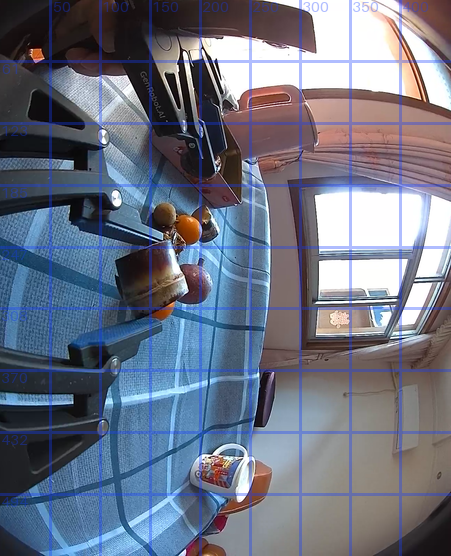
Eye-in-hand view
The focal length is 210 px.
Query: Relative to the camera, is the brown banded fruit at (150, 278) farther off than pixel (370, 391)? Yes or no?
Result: no
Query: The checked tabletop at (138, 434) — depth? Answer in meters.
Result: about 0.2 meters
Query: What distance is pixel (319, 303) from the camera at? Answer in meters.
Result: about 1.8 meters
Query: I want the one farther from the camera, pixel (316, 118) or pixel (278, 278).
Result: pixel (278, 278)
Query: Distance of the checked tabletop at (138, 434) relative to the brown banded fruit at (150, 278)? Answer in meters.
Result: about 0.2 meters
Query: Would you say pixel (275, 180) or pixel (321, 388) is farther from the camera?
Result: pixel (321, 388)
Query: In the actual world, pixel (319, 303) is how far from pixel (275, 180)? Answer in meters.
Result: about 1.2 meters
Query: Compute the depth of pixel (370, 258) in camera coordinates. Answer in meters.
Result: about 1.3 meters
